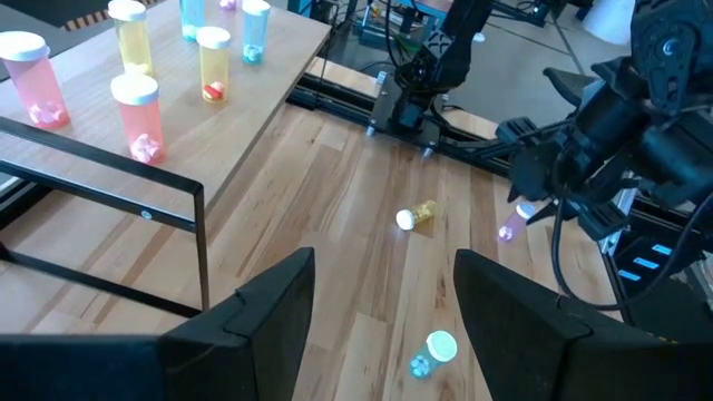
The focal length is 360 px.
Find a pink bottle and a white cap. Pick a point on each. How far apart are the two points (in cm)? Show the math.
Pink bottle: pixel (135, 87), depth: about 23.0 cm
White cap: pixel (23, 45), depth: about 23.0 cm
Offset across the image: about 7.7 cm
Depth offset = 23.0 - 23.0 = 0.0 cm
Total distance = sqrt(offset across the image^2 + depth offset^2) = sqrt(7.7^2 + 0.0^2) = 7.7 cm
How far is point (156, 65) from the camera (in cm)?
35.1
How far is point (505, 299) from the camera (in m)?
0.078
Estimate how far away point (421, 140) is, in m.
0.617
